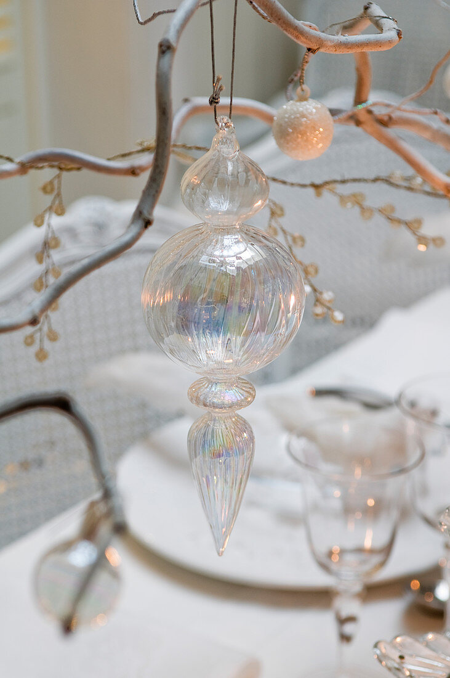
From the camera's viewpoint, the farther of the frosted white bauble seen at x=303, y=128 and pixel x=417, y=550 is pixel x=417, y=550.
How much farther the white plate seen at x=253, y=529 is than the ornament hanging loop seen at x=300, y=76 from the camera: 566 millimetres.
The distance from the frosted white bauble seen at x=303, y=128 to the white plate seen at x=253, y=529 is 642 millimetres.
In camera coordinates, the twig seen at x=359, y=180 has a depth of 621 millimetres.
